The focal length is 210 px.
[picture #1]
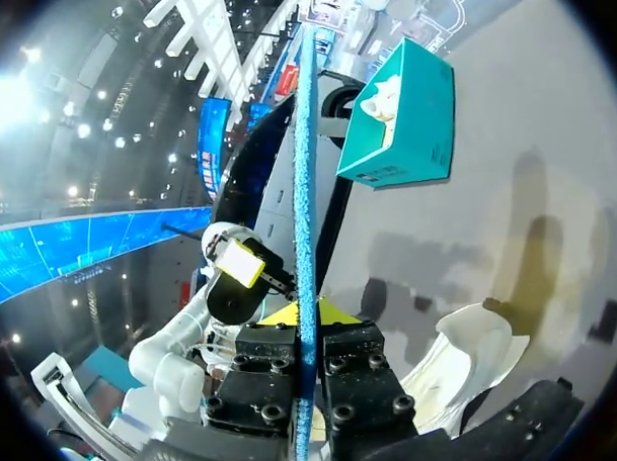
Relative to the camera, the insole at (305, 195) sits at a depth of 0.077 m.
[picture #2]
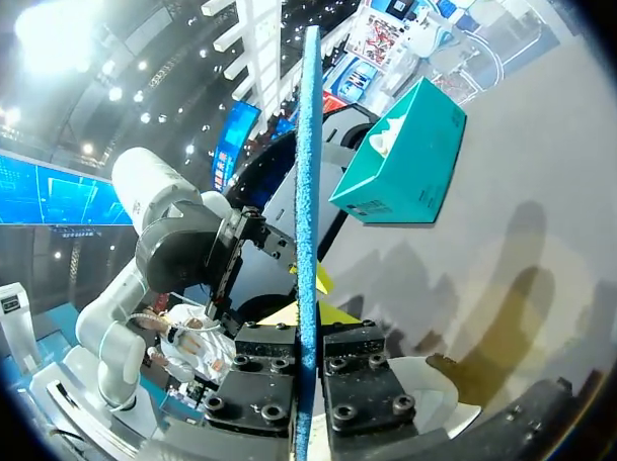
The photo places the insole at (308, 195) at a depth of 0.075 m.
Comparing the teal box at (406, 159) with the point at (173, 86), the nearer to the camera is the teal box at (406, 159).
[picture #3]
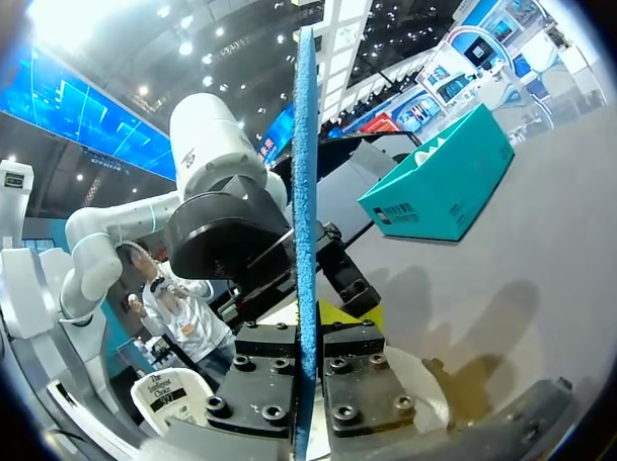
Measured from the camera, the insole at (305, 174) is 0.076 m away.
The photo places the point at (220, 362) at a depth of 1.097 m.
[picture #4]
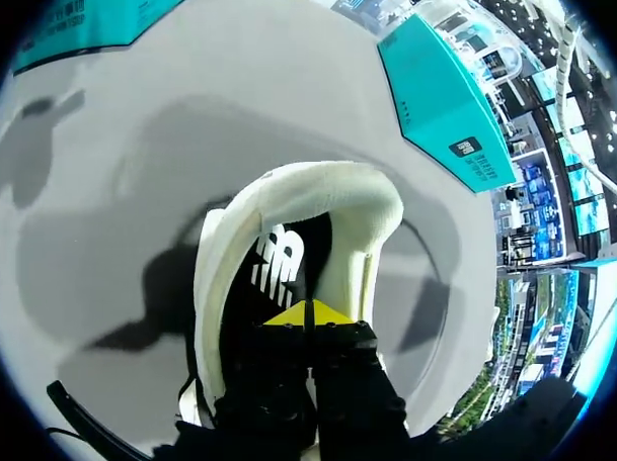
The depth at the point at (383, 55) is 0.323 m.
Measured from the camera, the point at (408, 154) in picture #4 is 0.290 m away.
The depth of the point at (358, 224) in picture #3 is 2.620 m.
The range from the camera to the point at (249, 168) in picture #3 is 0.201 m.
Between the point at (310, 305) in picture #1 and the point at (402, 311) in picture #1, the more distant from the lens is the point at (402, 311) in picture #1.
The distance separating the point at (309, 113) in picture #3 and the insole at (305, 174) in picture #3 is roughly 0.024 m.
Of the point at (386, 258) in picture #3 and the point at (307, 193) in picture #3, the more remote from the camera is the point at (386, 258) in picture #3.
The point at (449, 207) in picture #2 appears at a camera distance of 0.315 m.
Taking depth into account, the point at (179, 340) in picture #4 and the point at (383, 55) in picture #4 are 0.559 m apart.
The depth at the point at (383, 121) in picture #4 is 0.275 m.
